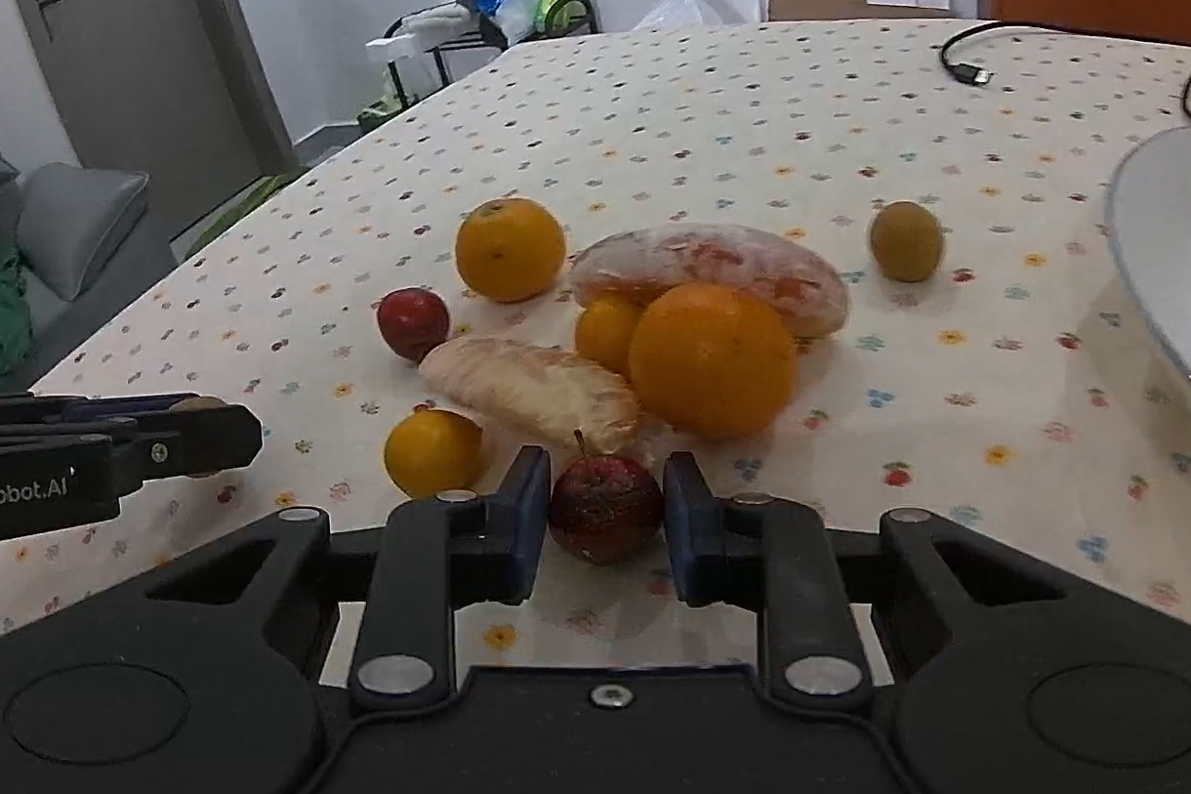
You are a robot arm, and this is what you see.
Can you estimate how wide the small fruit at <506, 242> actually is? No need to be exact.
Answer:
4 cm.
Estimate how far the big orange at <713, 356> lies from the small fruit at <506, 242> in the physical scene. No need to be exact.
Answer:
10 cm.
I want to know how far the small fruit at <506, 242> is from the camera. No need to be exact.
Answer:
25 cm.
